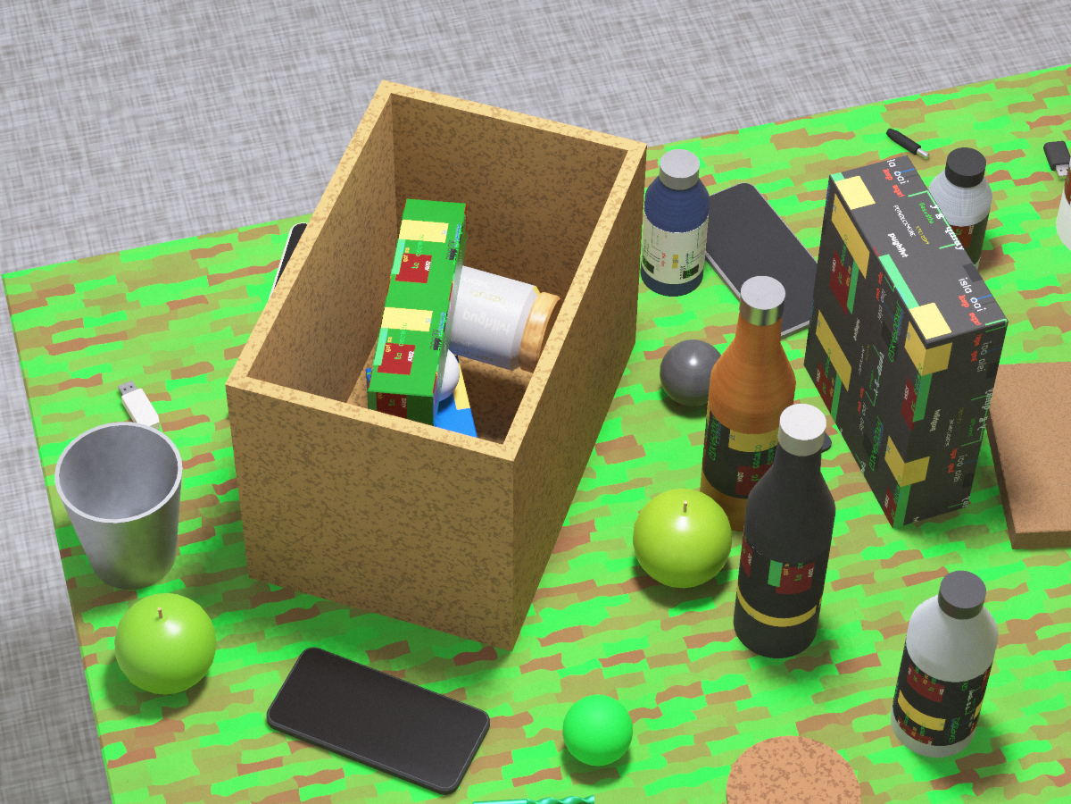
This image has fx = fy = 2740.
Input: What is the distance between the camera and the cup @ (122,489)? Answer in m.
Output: Its depth is about 1.98 m.
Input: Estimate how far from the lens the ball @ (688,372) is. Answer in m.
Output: I'd estimate 2.04 m.
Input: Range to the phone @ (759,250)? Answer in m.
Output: 2.17 m or so.
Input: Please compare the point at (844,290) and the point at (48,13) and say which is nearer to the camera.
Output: The point at (844,290), it seems.
